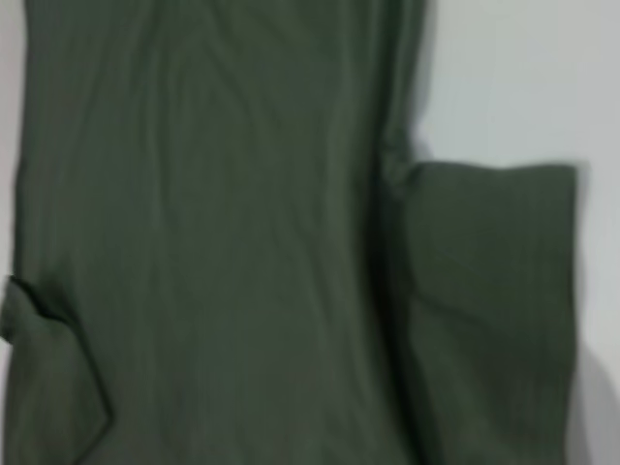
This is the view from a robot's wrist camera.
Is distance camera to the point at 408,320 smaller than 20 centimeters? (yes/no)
no

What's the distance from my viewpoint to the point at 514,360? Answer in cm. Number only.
25.9

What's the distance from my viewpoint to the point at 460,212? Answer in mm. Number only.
285

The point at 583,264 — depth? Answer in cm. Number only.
24.7

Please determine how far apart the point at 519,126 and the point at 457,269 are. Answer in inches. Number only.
2.9

